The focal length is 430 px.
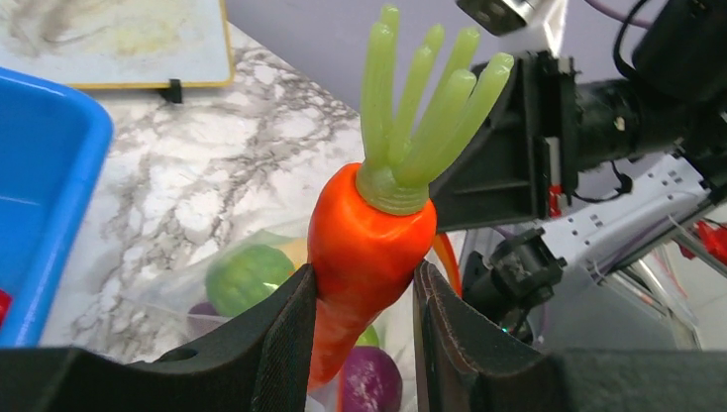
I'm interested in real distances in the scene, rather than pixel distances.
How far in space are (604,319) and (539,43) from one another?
2.217 ft

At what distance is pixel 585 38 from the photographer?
64.6 cm

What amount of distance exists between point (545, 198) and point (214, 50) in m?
0.52

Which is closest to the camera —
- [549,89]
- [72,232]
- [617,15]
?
[549,89]

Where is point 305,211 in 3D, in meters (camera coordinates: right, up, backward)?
(-0.077, -0.008, -0.583)

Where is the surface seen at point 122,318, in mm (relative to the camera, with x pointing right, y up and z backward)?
(-216, -101, -392)

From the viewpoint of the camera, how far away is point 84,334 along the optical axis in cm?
37.0

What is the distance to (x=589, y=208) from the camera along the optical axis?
1.684 ft

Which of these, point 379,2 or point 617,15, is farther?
point 379,2

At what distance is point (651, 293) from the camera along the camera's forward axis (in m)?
0.90

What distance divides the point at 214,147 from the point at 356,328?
48.0 cm

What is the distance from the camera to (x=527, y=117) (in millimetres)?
247

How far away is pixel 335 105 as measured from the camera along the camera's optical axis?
2.564ft

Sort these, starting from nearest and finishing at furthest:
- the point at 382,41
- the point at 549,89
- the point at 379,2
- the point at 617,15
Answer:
the point at 382,41 < the point at 549,89 < the point at 617,15 < the point at 379,2

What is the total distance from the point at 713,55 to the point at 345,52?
2.107ft

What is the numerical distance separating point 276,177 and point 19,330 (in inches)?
14.85

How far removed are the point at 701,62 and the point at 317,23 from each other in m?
0.66

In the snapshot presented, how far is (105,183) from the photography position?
1.542 ft

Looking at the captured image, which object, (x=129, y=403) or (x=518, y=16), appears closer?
(x=129, y=403)

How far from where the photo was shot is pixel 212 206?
0.52 m

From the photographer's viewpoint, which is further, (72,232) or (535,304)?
(535,304)

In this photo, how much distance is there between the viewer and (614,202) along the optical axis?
505mm

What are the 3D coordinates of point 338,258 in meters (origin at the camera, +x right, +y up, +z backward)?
(-0.007, -0.016, -0.128)
